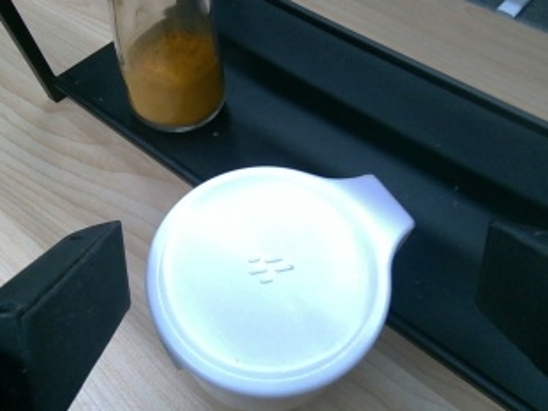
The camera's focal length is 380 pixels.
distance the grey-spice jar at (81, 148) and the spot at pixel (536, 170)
not in view
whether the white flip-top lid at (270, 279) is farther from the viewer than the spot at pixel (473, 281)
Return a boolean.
false
